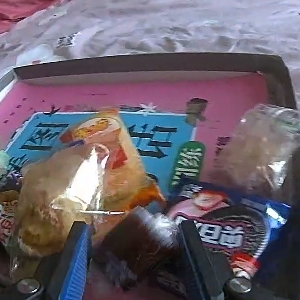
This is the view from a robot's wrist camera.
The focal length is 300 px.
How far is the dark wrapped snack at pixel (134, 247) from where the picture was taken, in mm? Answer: 104 mm.
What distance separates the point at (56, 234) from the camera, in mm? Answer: About 127 mm.
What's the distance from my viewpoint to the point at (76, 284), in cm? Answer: 8.6 cm.
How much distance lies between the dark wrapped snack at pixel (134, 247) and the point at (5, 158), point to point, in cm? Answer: approx 16.4 cm
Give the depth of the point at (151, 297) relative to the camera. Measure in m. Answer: About 0.134 m from the camera.
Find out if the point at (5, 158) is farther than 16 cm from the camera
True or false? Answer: True.
